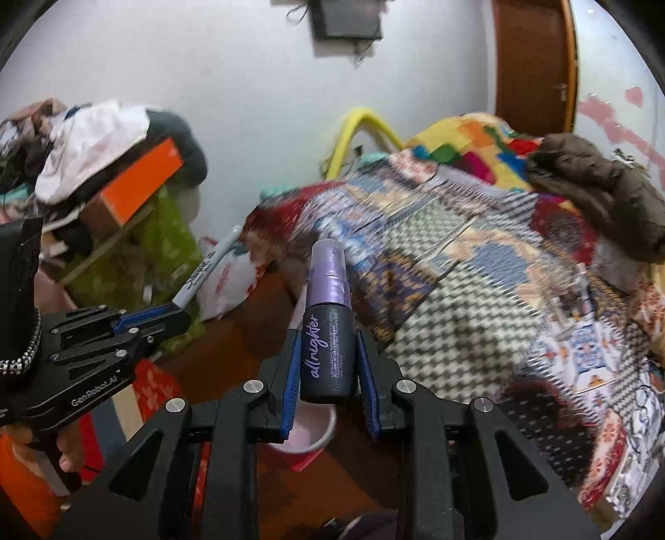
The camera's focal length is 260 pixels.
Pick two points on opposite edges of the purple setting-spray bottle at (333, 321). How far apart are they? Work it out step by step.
True size ≈ 2.3 cm
Edges: (302, 320), (353, 322)
Size in the image = √((353 - 302)² + (322 - 320)²) = 51 px
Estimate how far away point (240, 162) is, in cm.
105.4
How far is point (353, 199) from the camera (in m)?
0.54
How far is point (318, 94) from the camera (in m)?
1.05
